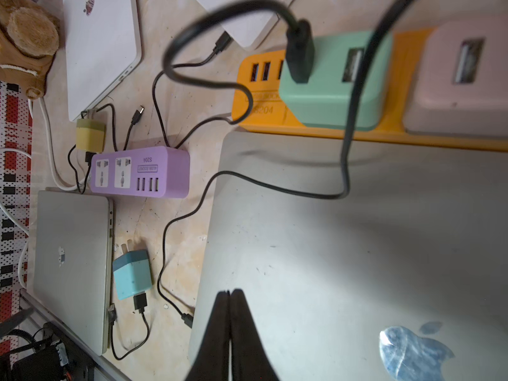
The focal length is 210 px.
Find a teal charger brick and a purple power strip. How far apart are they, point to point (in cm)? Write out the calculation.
Teal charger brick: pixel (131, 265), depth: about 24.8 cm
Purple power strip: pixel (148, 172), depth: about 22.4 cm
Gap in the image plane: about 10.3 cm
Depth gap = 24.8 - 22.4 = 2.4 cm
Straight-line distance = sqrt(gap in the image plane^2 + depth gap^2) = sqrt(10.3^2 + 2.4^2) = 10.6 cm
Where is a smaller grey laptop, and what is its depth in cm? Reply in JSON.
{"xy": [72, 269], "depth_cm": 36.1}
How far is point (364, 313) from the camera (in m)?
0.129
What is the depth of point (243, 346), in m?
0.067
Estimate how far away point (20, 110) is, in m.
0.580
